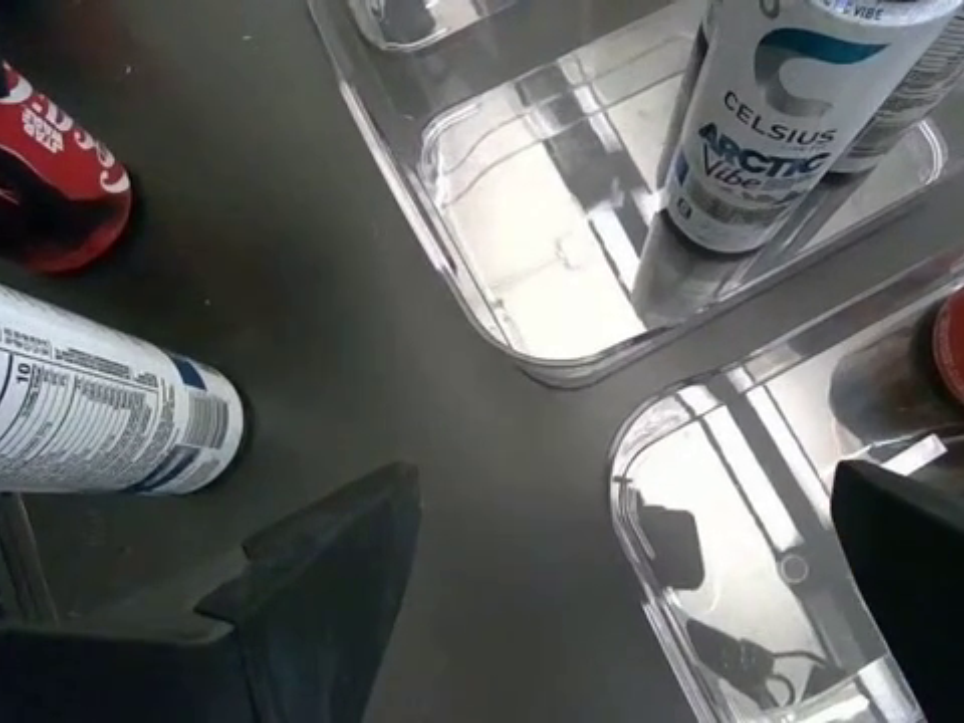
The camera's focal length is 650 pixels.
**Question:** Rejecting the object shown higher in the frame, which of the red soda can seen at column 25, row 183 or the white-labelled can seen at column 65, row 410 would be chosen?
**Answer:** The white-labelled can

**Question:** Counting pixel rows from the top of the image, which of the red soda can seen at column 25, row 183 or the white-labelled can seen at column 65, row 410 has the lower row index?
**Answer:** The red soda can

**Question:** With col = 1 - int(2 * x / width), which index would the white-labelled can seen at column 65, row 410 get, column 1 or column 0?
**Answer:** Column 1

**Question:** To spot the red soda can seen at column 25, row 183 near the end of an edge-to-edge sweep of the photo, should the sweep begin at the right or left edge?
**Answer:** Right

